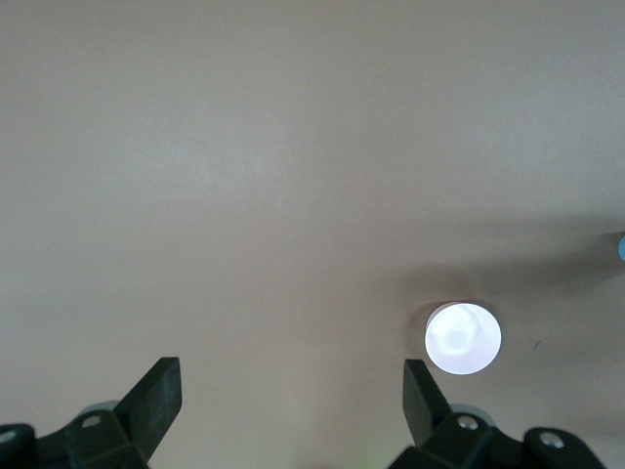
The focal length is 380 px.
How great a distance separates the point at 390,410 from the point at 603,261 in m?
0.43

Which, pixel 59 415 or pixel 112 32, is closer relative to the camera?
pixel 112 32

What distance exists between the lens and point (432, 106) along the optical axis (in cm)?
59.0

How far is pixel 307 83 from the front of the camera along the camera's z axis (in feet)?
1.95

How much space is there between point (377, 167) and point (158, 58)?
392 mm

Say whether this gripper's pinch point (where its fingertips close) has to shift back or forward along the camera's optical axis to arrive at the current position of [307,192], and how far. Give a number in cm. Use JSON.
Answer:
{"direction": "forward", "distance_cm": 45.4}

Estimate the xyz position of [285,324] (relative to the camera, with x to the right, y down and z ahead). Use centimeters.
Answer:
(-5.1, 14.8, 65.1)

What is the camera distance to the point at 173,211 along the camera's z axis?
634 millimetres

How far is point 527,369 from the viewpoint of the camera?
2.100ft

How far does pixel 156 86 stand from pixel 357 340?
0.54 meters

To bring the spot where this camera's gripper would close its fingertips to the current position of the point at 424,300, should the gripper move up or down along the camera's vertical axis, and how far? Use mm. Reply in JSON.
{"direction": "down", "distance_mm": 41}

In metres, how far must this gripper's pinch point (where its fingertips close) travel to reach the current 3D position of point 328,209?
0.47

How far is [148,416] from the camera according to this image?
0.12 meters

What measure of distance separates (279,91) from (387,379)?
0.51 meters

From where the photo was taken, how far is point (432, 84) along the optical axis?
58.6 cm

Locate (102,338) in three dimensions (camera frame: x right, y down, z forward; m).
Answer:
(-0.382, 0.179, 0.673)

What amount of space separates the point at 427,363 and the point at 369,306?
0.469 ft

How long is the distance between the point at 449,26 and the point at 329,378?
602mm

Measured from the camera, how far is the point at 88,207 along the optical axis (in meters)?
0.64

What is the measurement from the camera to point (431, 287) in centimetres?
63.0

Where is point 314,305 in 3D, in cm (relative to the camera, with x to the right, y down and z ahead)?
(-0.1, 11.3, 64.4)

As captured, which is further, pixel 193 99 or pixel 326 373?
pixel 326 373

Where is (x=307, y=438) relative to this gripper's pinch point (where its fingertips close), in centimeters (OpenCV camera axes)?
(-0.5, 29.7, 51.4)

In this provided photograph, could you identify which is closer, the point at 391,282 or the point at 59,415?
the point at 391,282

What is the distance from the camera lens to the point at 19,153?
635 millimetres
